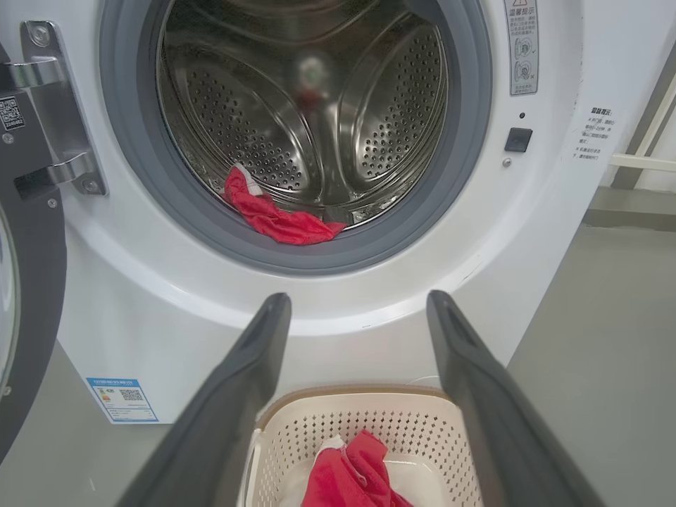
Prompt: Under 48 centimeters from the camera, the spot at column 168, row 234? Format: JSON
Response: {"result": true}

